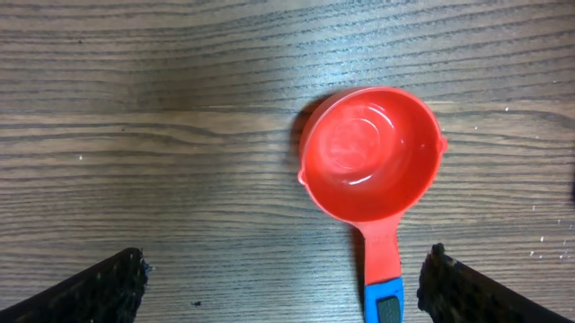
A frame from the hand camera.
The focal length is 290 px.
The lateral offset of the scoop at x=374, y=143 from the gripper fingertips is 46 mm to the right.
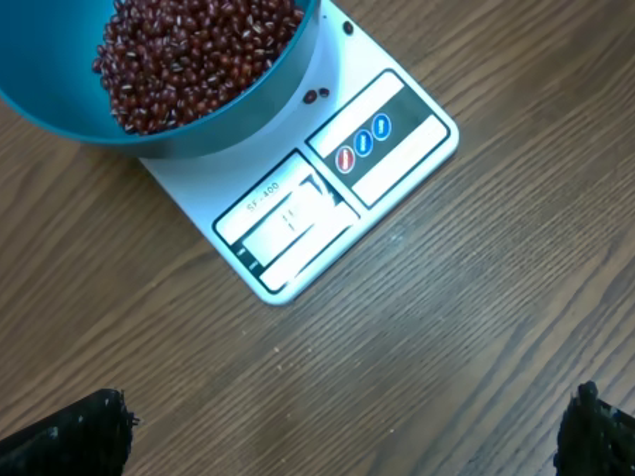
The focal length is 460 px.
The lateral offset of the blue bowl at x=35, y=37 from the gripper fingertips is 163 mm to the left.
